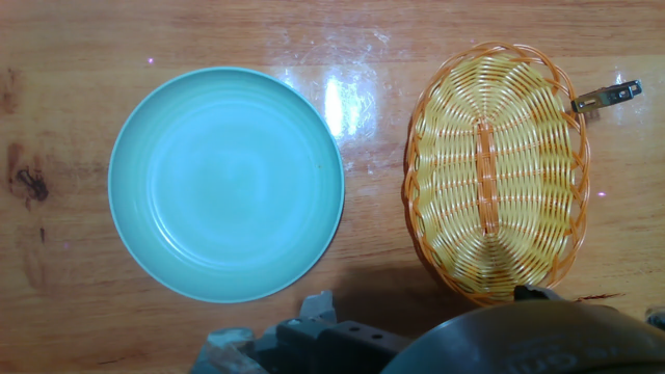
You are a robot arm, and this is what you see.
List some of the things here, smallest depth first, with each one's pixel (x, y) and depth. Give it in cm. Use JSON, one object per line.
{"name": "yellow wicker basket", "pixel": [496, 191], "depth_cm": 41.5}
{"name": "turquoise plate", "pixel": [225, 184], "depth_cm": 42.0}

